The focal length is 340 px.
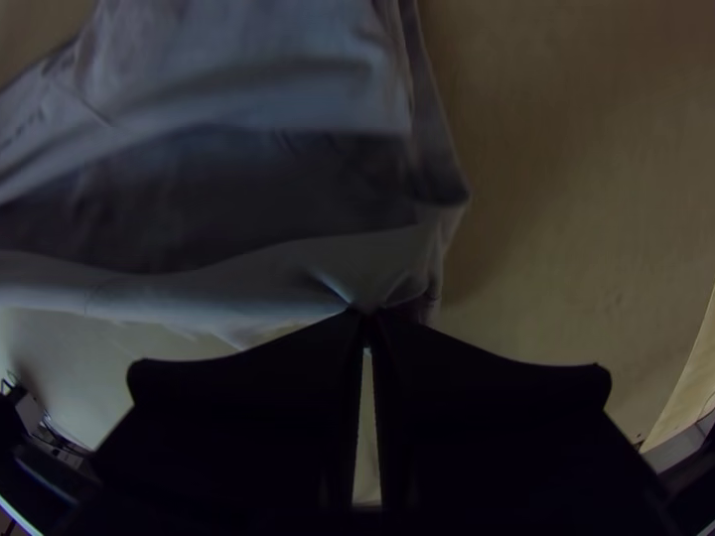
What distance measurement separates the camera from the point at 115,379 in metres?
0.26

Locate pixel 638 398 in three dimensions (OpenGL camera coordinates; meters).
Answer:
(0.289, -0.150, -0.249)

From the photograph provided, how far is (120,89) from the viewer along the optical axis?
0.14 m

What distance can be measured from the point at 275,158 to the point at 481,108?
0.356ft

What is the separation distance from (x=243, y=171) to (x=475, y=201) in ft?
0.40

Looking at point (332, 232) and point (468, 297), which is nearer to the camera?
point (332, 232)

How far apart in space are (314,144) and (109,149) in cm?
12.8

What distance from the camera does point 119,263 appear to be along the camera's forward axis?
181 mm

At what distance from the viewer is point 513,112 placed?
0.15 metres

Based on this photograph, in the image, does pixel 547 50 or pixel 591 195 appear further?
pixel 591 195

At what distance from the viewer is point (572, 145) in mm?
158

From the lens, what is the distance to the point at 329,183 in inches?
6.27

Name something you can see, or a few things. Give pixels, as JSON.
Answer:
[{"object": "t-shirt", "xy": [193, 293]}]

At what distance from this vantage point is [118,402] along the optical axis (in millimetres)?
282

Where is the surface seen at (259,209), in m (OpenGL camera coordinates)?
(-0.049, 0.028, -0.165)

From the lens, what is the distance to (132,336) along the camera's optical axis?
23.4 cm

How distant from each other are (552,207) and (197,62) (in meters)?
0.21
